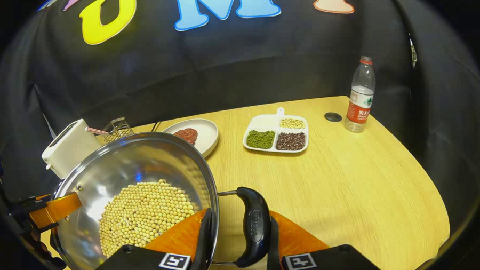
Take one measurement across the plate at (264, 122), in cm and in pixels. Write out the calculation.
Actual span ≈ 16.3 cm
Edge pixels: (248, 127), (308, 132)
Span in pixels = √((308 − 248)² + (132 − 127)²) = 60 px
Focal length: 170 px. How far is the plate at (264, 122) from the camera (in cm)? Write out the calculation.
Depth = focal length × actual span / span in pixels = 170 × 16.3 / 60 = 46.2 cm
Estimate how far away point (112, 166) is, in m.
0.23
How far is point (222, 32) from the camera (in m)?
0.46
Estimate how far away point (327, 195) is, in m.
0.27
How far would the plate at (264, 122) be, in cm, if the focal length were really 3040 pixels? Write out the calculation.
Depth = focal length × actual span / span in pixels = 3040 × 16.3 / 60 = 825.9 cm
